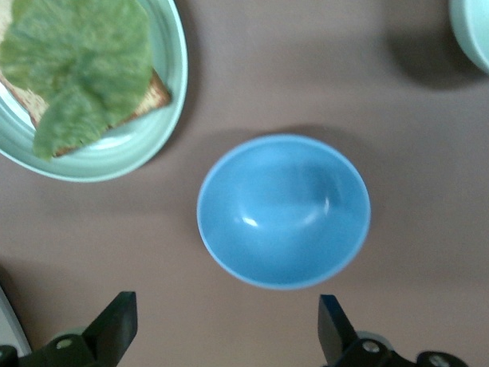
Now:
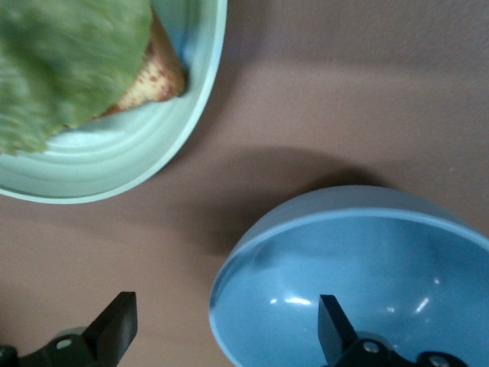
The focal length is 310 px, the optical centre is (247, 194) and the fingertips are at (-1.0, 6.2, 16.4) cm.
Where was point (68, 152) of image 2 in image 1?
[100, 151]
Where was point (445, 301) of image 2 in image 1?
[331, 213]
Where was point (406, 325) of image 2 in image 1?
[310, 231]
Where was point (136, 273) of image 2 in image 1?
[148, 238]
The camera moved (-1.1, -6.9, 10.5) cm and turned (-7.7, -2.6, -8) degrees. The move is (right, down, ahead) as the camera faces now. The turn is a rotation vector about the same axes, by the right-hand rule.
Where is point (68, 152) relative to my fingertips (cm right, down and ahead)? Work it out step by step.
In image 1: (100, 151)
Lens distortion: small
With the camera's turn undone = (100, 151) rotated by (7.7, 2.6, 8) degrees = (123, 89)
Shift in y = 89 - 152 = -63 px
Pixels from centre = 89 - 194 = -105 px
Depth = (focal length * move down - pixels from centre * move ahead) / shift = (310 * (-6.9) - (-105) * 10.5) / (-63) = (-2139 - (-1102.5)) / (-63) = -1036.5 / (-63) = 16.5 cm
Right of the camera = (x - centre x) * depth / focal length = (68 - 247) * 16.5 / 310 = -9.5 cm
Down from the camera = (y - centre y) * depth / focal length = (152 - 194) * 16.5 / 310 = -2.2 cm
From the fingertips = (right, down, depth) - fingertips = (-9.5, -2.2, 16.5) - (-1.0, 6.2, 16.4) = (-8.5, -8.4, 0.1) cm
Between the fingers? no
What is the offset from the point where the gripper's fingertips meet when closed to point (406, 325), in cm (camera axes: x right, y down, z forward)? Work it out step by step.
In image 1: (310, 231)
Lens distortion: small
With the camera's turn undone = (310, 231) rotated by (7.7, 2.6, 8) degrees = (321, 199)
Shift in y = 199 - 325 = -126 px
Pixels from centre = 199 - 194 = 5 px
Depth = (focal length * move down - pixels from centre * move ahead) / shift = (310 * (-6.9) - 5 * 10.5) / (-126) = (-2139 - 52.5) / (-126) = -2191.5 / (-126) = 17.4 cm
Right of the camera ≈ 9.0 cm
Down from the camera ≈ 7.5 cm
From the fingertips = (right, down, depth) - fingertips = (9.0, 7.5, 17.4) - (-1.0, 6.2, 16.4) = (10.0, 1.3, 1.0) cm
Between the fingers? no
